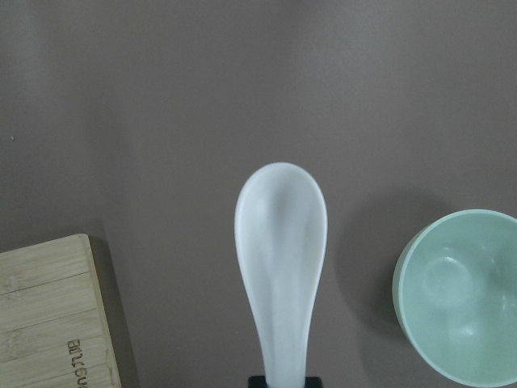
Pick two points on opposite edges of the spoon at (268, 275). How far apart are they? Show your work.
Real size: about 4.2 cm
Edge pixels: (241, 275), (320, 275)
Apparent size = 320 - 241 = 79 px
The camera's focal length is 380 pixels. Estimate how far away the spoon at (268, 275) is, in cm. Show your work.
Distance = focal length * real size / apparent size = 380 * 4.2 / 79 = 20.2 cm
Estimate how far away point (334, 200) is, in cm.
34.7
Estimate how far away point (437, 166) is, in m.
0.36
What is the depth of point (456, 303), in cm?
33.4
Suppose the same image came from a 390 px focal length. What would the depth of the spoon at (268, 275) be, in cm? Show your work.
Distance = focal length * real size / apparent size = 390 * 4.2 / 79 = 20.7 cm
